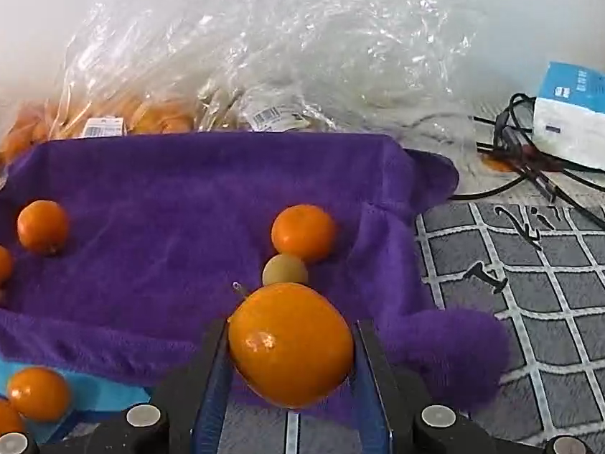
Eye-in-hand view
**So how far away from us is the purple towel at (172,218) in this picture? Round it.**
around 13in

**Tell me if the orange at (291,345) would slide into a 0.53in opening without touching the sides. Write 1 for yes and 0 for no.**
0

**I need to know which of the blue-and-white box and the orange at (291,345) is farther from the camera.**
the blue-and-white box

